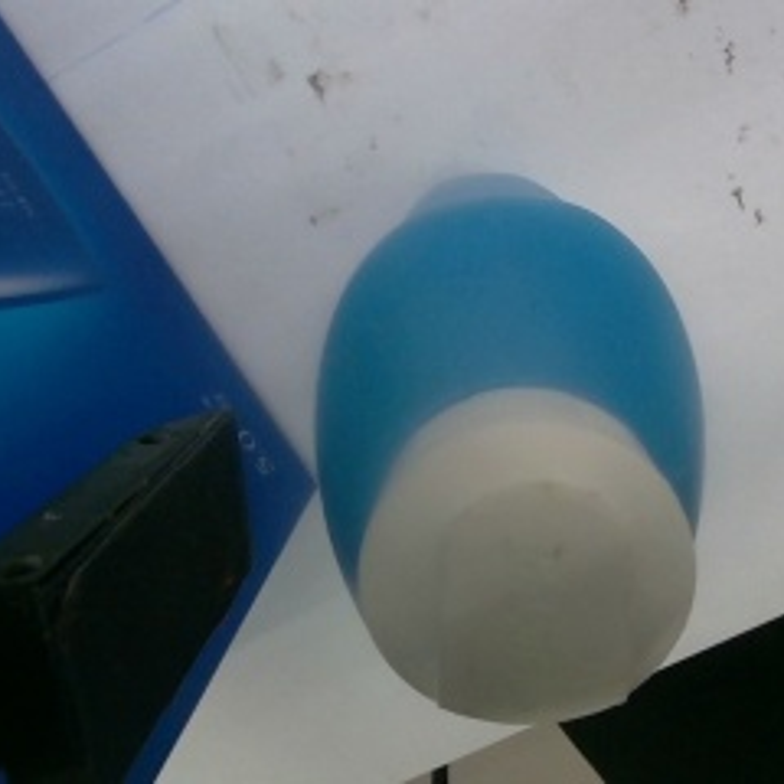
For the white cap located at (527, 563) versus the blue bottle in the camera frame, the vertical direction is down.
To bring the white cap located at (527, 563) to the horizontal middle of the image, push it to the left.
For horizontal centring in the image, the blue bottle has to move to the left.
